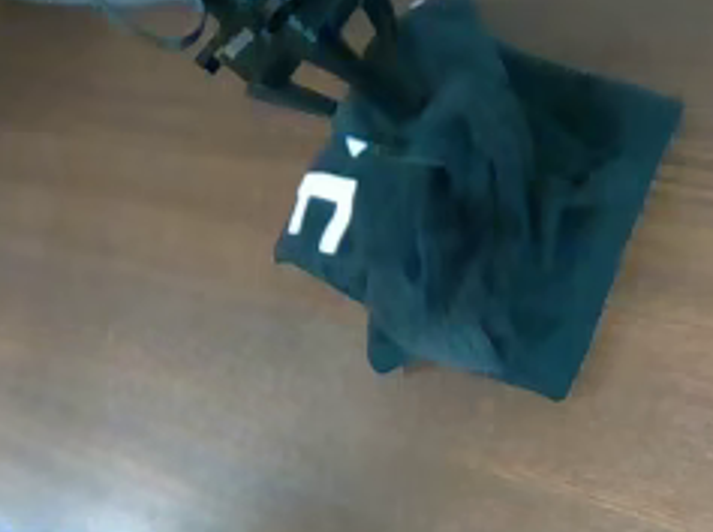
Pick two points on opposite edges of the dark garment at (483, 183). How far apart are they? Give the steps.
Physical size: about 20.0 cm
Opposite edges: (401, 364), (539, 60)
Apparent size = sqrt((539 - 401)^2 + (364 - 60)^2) = 334 px
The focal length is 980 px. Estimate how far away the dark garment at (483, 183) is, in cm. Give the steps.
Depth = focal length * physical size / apparent size = 980 * 20.0 / 334 = 58.7 cm
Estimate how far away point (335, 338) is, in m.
0.596
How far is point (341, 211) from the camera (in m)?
0.572
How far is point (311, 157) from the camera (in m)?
0.660
